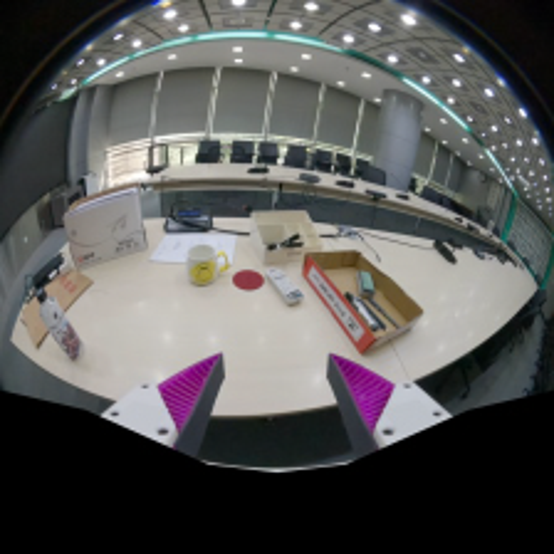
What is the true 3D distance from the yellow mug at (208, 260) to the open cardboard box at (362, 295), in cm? 44.9 cm
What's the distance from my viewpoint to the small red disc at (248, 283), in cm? 61.4 cm
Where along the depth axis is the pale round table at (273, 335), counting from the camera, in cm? 48.1 cm
